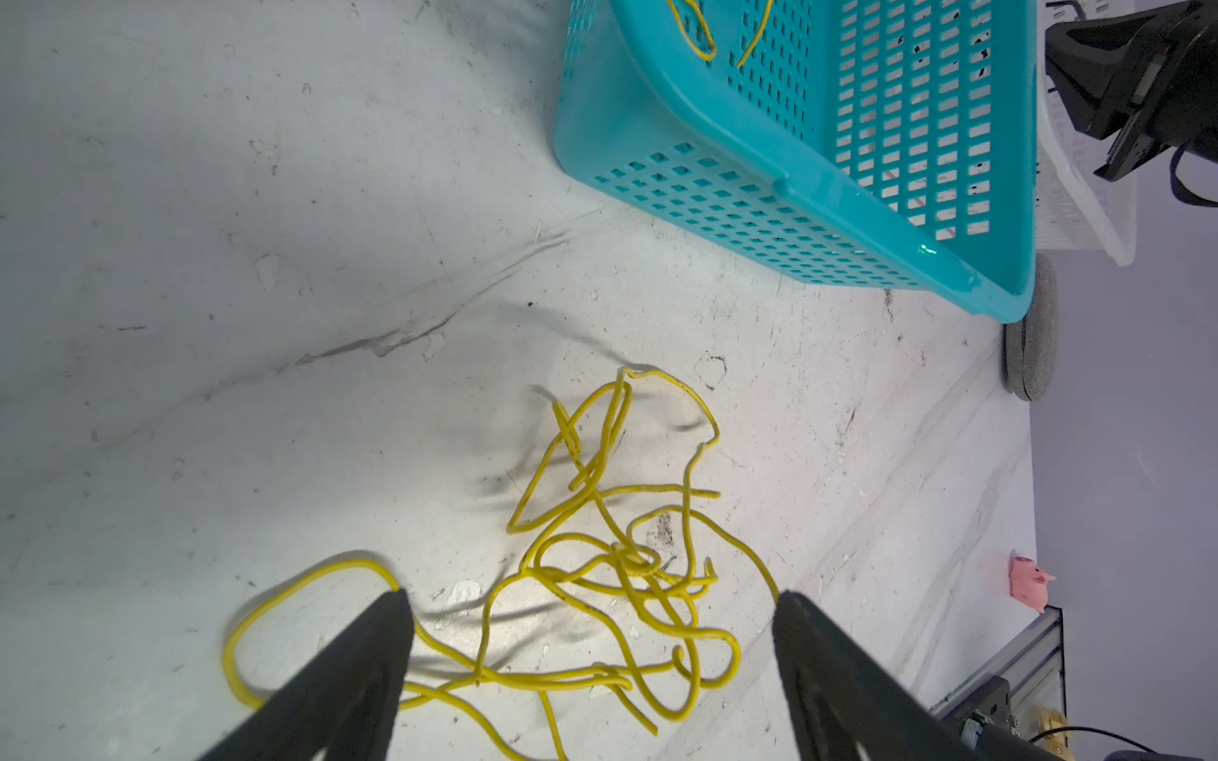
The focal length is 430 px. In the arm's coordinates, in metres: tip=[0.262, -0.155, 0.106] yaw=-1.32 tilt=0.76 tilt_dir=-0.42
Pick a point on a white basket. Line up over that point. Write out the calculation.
White basket: at (1085, 207)
Going straight down, the gripper lands at: (477, 532)
Gap right in the picture ≈ 0.376 m
Gap up in the picture ≈ 0.175 m
Picture right, in the arm's axes = (cos(yaw), sin(yaw)) = (cos(-1.32), sin(-1.32)) = (0.248, -0.969)
Picture up, in the arm's axes = (-sin(yaw), cos(yaw)) = (0.969, 0.248)
Move = gap right × picture right + gap up × picture up = 0.376 × (0.248, -0.969) + 0.175 × (0.969, 0.248) = (0.263, -0.321) m
New position = tip + move = (0.262, -0.155) + (0.263, -0.321) = (0.525, -0.476) m
Length of the move = √(0.263² + (-0.321)²) = 0.415 m
Lined up before the move (within 0.02 m)? 0.415 ≥ 0.02, so no
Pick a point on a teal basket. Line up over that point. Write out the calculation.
Teal basket: at (844, 120)
Going straight down, the gripper lands at: (477, 532)
Gap right in the picture ≈ 0.231 m
Gap up in the picture ≈ 0.229 m
Picture right, in the arm's axes = (cos(yaw), sin(yaw)) = (cos(-1.32), sin(-1.32)) = (0.248, -0.969)
Picture up, in the arm's axes = (-sin(yaw), cos(yaw)) = (0.969, 0.248)
Move = gap right × picture right + gap up × picture up = 0.231 × (0.248, -0.969) + 0.229 × (0.969, 0.248) = (0.279, -0.167) m
New position = tip + move = (0.262, -0.155) + (0.279, -0.167) = (0.541, -0.322) m
Length of the move = √(0.279² + (-0.167)²) = 0.325 m
Lined up before the move (within 0.02 m)? 0.325 ≥ 0.02, so no
